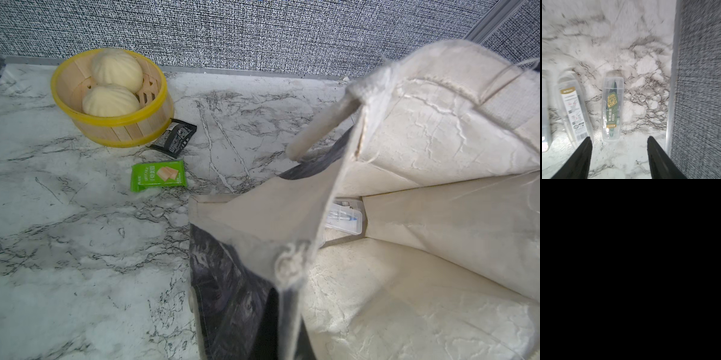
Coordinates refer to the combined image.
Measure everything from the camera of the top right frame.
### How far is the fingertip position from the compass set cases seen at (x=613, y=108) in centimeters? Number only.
12.4

